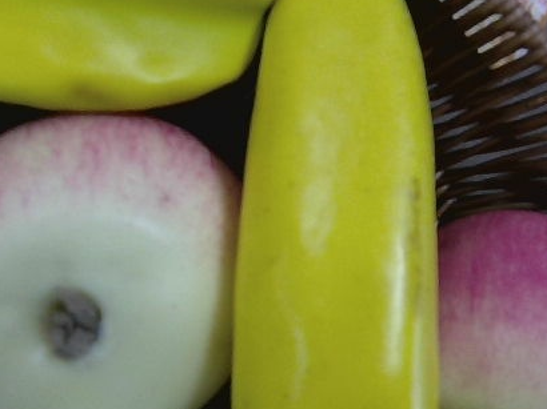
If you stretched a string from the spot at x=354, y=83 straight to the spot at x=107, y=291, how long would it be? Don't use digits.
six centimetres
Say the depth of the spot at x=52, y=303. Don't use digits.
twelve centimetres
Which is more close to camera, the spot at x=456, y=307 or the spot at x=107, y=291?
the spot at x=107, y=291
